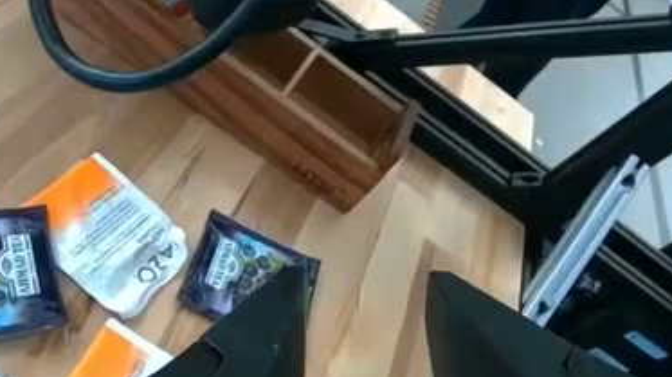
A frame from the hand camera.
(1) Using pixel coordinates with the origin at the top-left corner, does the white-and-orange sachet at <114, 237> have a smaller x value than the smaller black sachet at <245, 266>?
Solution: yes
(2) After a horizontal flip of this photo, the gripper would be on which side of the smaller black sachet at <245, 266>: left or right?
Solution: left
